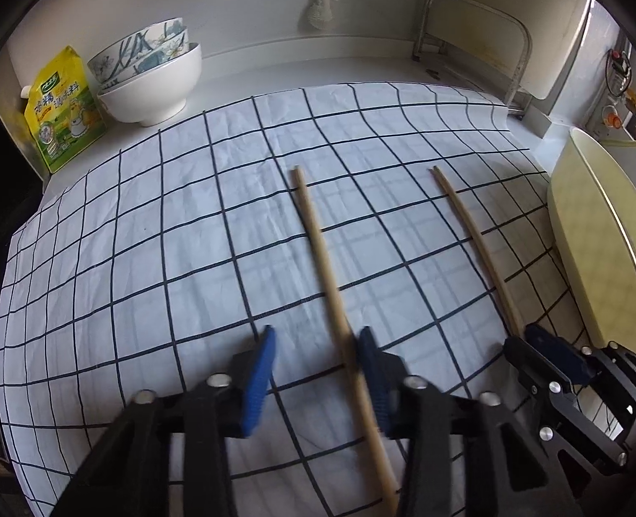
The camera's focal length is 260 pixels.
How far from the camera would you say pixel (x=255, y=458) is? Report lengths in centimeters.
9 cm.
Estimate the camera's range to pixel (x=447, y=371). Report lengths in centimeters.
12 cm.
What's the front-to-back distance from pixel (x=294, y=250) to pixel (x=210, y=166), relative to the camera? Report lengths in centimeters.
3 cm.
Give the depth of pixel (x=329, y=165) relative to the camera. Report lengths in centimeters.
19 cm.
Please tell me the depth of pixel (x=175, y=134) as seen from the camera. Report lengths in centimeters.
19 cm.
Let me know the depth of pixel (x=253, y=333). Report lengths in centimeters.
13 cm.
